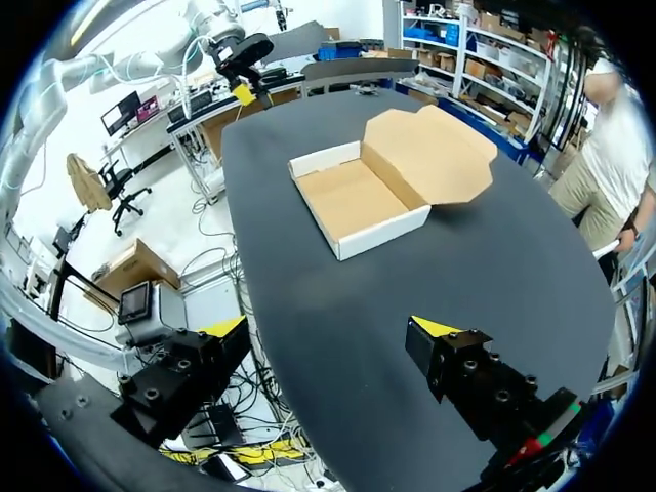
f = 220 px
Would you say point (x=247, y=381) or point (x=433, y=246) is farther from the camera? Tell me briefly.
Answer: Point (x=247, y=381) is deeper.
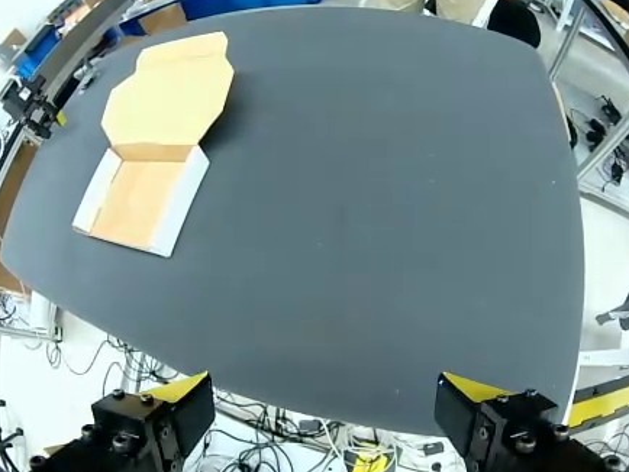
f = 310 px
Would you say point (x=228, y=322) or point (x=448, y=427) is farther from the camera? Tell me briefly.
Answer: Point (x=228, y=322) is deeper.
